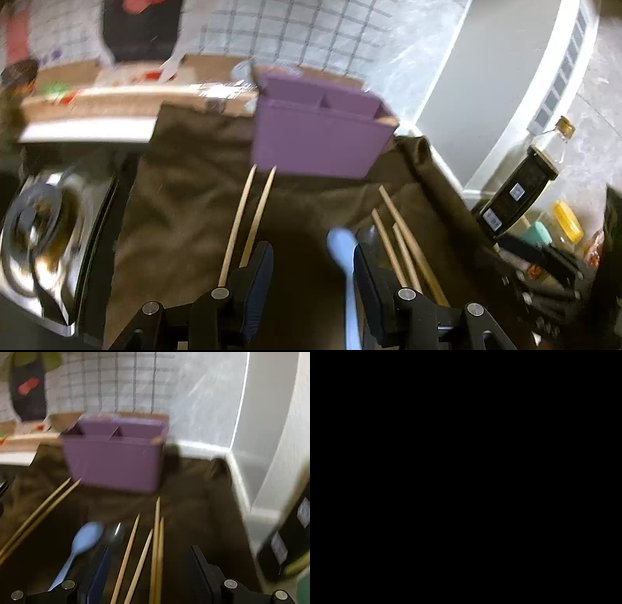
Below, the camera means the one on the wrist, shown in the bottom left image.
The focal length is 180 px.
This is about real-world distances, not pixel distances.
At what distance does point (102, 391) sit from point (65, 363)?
0.416 feet

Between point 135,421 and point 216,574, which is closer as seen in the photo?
point 216,574

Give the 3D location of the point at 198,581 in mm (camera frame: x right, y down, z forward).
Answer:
(23, 52, 80)

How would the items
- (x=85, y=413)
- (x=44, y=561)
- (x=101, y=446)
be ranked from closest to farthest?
1. (x=44, y=561)
2. (x=101, y=446)
3. (x=85, y=413)

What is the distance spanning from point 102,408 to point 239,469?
0.329 metres

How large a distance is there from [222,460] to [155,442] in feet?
0.440

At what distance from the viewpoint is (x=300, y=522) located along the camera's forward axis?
151mm

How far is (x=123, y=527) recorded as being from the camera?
26.0cm

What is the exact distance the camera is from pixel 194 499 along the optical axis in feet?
1.004

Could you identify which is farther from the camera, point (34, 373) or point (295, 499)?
point (34, 373)

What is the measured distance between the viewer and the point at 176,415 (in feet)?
1.243

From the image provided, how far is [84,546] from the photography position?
0.219 metres

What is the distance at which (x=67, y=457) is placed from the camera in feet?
1.032

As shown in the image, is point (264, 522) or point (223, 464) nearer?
point (264, 522)

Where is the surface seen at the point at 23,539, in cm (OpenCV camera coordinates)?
(-21.3, 9.2, 22.2)

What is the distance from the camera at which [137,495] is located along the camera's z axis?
31.7 cm

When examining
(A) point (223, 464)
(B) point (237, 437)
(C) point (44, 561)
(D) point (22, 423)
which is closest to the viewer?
(C) point (44, 561)

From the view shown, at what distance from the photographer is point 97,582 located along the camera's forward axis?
0.075 m

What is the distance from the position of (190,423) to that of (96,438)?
0.208 metres

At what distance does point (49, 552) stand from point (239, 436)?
0.405 m

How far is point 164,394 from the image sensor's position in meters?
0.356

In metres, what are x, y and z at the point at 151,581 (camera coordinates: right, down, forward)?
(-0.004, 0.125, 0.194)

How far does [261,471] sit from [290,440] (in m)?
0.066
